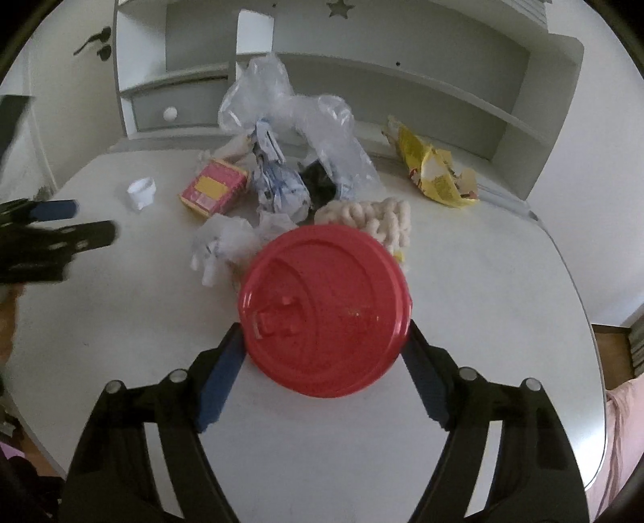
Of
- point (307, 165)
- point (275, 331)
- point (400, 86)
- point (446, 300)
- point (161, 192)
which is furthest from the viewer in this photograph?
point (400, 86)

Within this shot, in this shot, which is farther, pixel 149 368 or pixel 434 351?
pixel 149 368

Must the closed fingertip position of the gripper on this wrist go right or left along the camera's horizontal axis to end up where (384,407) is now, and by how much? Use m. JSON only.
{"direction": "right", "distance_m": 0.032}

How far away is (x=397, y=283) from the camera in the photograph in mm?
97

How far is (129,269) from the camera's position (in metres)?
0.149

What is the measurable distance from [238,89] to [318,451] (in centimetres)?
28.5

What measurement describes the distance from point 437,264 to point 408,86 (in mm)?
359

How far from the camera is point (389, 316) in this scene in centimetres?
9.4

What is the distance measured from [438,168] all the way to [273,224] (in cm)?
16.9

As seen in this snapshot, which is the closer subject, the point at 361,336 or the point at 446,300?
the point at 361,336

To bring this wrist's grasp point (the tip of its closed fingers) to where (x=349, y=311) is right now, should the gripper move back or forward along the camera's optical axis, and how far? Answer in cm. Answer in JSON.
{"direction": "back", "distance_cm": 3.0}

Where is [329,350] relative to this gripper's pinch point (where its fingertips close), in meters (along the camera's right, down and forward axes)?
(0.002, -0.001, -0.031)

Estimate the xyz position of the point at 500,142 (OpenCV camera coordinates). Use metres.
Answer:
(0.363, -0.248, 0.362)

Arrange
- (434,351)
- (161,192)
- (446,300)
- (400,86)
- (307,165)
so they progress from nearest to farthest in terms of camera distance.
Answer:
(434,351) < (446,300) < (307,165) < (161,192) < (400,86)

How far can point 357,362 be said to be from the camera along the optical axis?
0.093 metres

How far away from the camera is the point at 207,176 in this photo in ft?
0.603

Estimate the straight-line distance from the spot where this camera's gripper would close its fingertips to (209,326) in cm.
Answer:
6.9

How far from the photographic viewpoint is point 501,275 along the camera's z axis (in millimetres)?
188

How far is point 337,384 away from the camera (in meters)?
0.092

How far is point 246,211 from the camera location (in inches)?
7.73

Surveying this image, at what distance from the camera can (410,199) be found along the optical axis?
0.244 m

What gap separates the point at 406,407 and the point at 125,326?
0.592 feet

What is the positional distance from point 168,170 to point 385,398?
31.1 centimetres

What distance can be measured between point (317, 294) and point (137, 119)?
499 millimetres

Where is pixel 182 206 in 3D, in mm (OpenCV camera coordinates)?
(-130, -53, 199)

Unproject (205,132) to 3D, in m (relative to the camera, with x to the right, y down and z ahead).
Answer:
(-0.182, -0.203, 0.311)

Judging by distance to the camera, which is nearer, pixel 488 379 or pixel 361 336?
pixel 361 336
